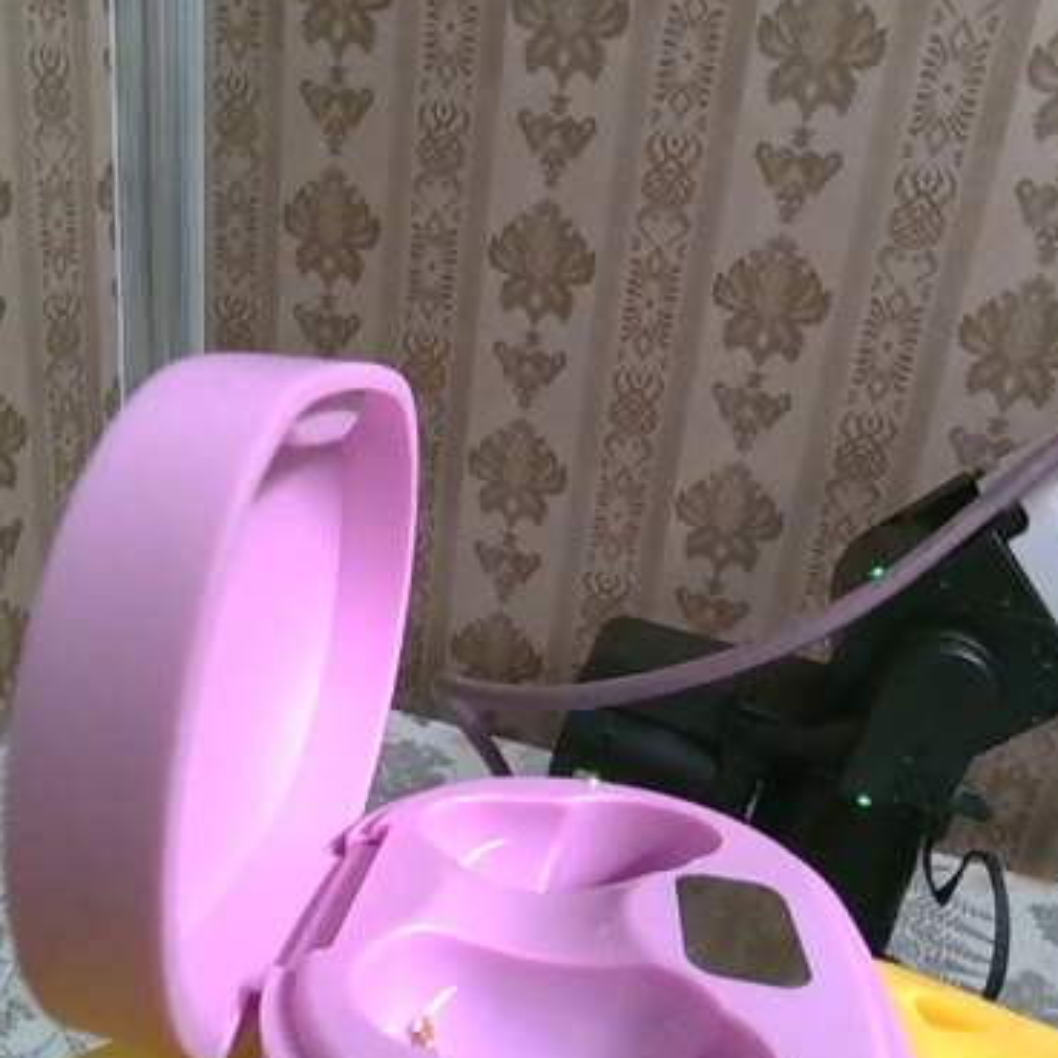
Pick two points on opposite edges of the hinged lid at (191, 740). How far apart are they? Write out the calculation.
Real span ≈ 3.7 cm
Edge pixels: (126, 1041), (275, 358)
Span in pixels = √((275 − 126)² + (1041 − 358)²) = 699 px
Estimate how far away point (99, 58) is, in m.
0.67
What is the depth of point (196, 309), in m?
0.75
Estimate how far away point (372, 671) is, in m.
0.10
